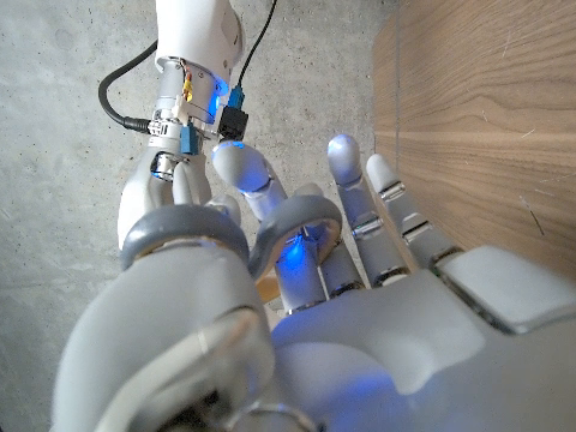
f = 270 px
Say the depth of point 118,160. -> 33.4 in
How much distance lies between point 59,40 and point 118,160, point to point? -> 11.8 in
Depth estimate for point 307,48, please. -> 28.1 in
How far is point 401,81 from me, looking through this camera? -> 19.3 in
